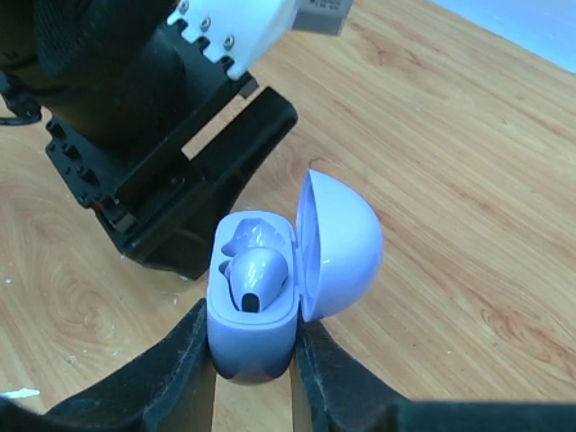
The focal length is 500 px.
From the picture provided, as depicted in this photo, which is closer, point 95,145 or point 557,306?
point 95,145

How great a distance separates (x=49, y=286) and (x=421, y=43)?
0.45m

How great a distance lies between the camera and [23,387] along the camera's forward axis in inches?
9.67

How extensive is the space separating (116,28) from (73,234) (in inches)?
8.02

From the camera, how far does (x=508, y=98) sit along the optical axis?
49.7 centimetres

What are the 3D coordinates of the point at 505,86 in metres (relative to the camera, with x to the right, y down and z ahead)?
(0.218, -0.129, 0.513)

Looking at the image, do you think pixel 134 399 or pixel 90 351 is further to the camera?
pixel 90 351

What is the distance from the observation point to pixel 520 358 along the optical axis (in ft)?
0.96

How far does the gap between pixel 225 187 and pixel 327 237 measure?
148 mm

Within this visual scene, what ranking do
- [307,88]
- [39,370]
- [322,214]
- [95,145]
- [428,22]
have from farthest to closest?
[428,22], [307,88], [39,370], [95,145], [322,214]

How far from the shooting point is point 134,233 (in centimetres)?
21.8

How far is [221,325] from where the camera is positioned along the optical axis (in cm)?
10.3

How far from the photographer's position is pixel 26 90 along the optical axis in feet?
0.61

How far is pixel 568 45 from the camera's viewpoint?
56.8 cm

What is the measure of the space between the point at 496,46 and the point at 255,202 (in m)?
0.38

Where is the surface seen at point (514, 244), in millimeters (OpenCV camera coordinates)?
(161, 21, 357)

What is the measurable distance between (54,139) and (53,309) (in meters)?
0.10

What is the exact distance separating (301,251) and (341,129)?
32.5 cm

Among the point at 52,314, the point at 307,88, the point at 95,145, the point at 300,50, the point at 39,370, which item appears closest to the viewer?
the point at 95,145

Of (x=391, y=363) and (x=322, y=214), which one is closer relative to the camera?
(x=322, y=214)

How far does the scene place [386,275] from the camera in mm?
325

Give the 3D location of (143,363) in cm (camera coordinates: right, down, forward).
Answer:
(-2.8, 2.9, 9.5)

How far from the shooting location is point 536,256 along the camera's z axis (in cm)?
35.1
